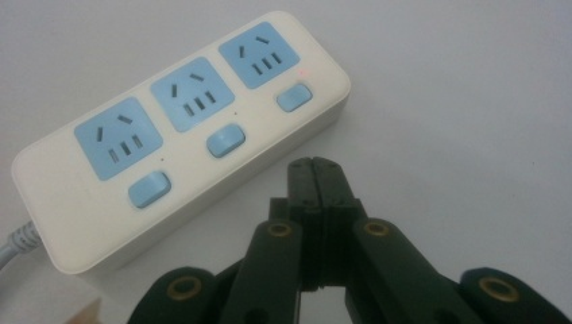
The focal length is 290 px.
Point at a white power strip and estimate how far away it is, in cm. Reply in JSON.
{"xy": [116, 178], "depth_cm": 13.7}
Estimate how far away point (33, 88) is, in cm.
18.4
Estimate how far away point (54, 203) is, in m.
0.133
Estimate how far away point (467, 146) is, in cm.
18.0
